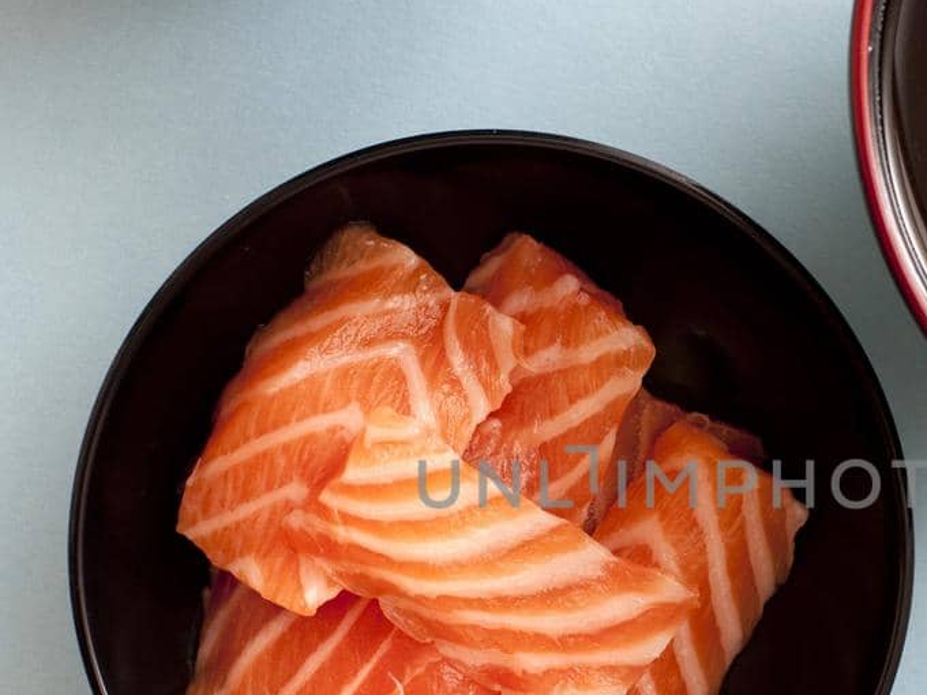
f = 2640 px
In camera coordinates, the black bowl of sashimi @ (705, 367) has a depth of 36.1 cm.
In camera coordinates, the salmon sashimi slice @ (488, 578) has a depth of 34.2 cm.
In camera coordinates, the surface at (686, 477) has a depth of 35.3 cm.
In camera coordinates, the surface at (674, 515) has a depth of 35.2 cm.
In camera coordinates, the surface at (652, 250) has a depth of 35.6 cm.
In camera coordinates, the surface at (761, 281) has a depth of 35.2 cm.
